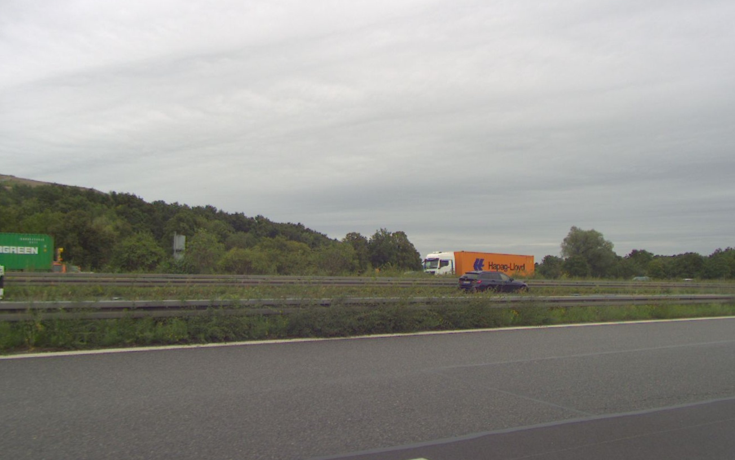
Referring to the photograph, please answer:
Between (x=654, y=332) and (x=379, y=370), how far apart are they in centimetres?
915

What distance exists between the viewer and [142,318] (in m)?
9.44

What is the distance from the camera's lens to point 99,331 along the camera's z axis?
356 inches

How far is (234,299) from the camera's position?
35.2ft

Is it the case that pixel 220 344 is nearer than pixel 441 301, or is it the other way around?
pixel 220 344

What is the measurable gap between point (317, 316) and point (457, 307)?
4.01m

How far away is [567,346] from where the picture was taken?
10.9 m

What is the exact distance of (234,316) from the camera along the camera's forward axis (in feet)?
33.4

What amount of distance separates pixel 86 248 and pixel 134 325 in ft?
230

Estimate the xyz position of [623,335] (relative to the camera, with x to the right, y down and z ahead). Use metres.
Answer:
(5.77, 2.31, 12.99)

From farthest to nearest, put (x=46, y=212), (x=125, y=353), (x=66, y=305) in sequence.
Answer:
(x=46, y=212) > (x=66, y=305) > (x=125, y=353)

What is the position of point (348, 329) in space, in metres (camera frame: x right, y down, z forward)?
(-0.42, 2.05, 11.82)

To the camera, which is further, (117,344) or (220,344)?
(220,344)

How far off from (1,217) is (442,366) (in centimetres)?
7884

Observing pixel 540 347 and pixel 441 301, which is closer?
pixel 540 347

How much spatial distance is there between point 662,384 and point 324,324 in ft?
19.5

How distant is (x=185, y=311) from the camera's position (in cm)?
1016

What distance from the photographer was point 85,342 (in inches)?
345

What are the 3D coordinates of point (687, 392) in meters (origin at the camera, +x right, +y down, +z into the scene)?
(3.97, 1.95, 7.15)

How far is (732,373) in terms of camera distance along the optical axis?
8.69 m

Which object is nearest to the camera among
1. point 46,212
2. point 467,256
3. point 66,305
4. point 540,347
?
point 66,305

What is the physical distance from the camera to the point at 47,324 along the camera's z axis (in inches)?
343

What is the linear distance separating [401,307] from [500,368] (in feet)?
16.0
